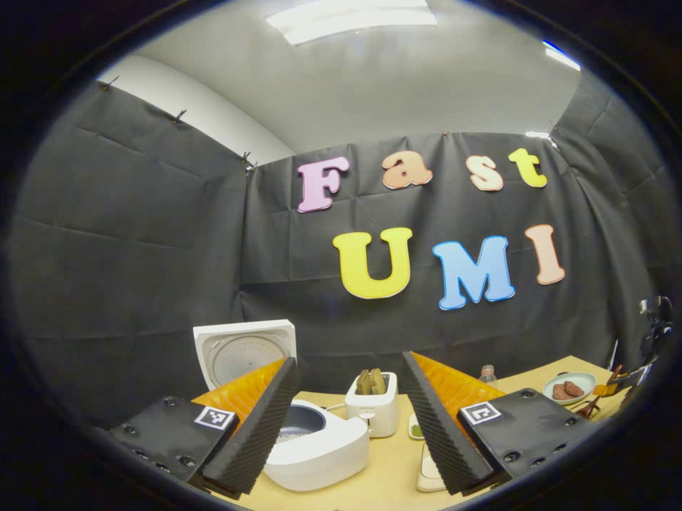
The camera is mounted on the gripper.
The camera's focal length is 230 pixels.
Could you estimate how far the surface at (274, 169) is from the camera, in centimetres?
about 130.0 centimetres
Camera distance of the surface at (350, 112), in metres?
about 2.150 metres
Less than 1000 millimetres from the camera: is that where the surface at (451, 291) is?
yes
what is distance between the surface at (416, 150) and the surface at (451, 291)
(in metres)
about 0.838 metres
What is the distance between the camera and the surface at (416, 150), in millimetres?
about 1054 millimetres
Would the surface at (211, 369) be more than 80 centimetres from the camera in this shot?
no
